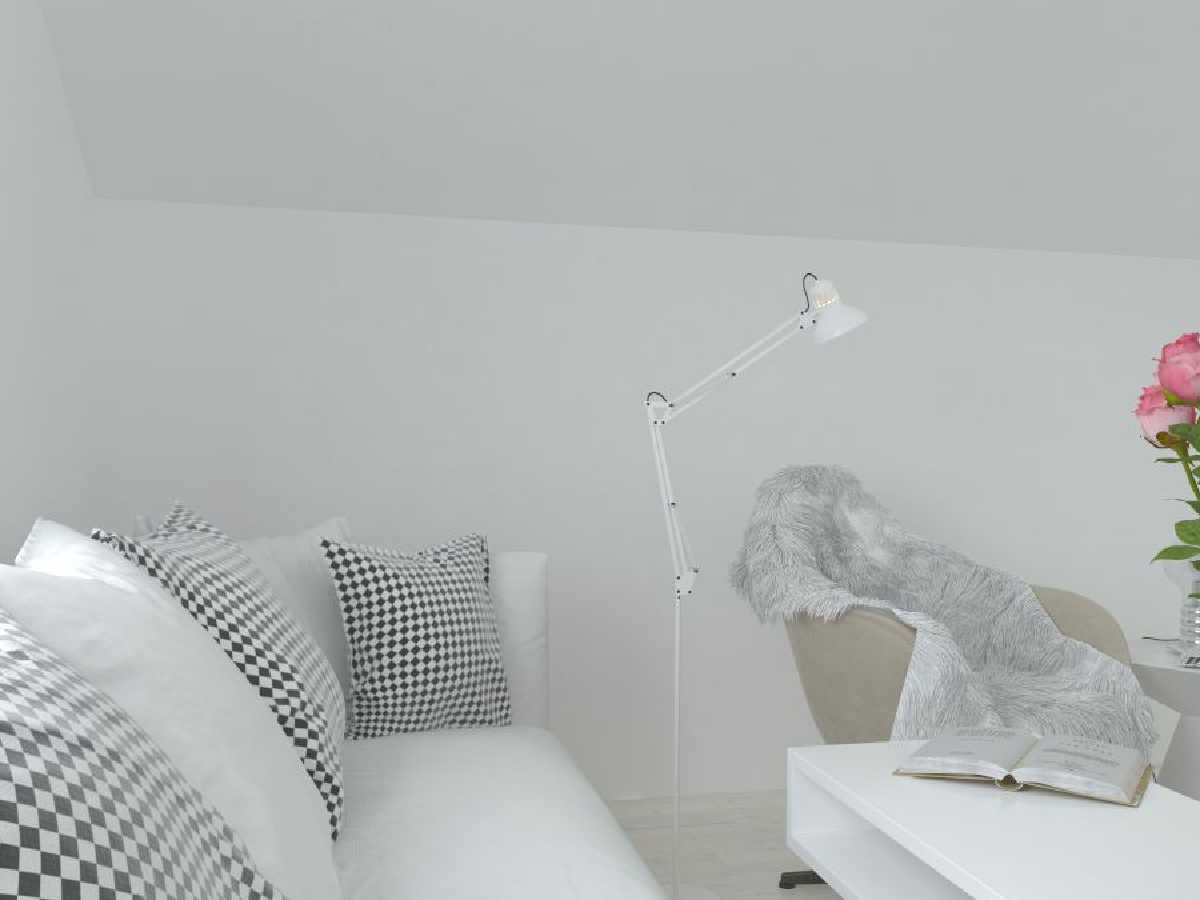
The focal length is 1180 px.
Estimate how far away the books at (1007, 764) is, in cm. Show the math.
Edges: (921, 746), (1142, 776)
Actual span ≈ 33.5 cm
Apparent span = sqrt((1142 - 921)^2 + (776 - 746)^2) = 223 px
Distance from the camera = focal length * actual span / apparent span = 1180 * 33.5 / 223 = 177.3 cm
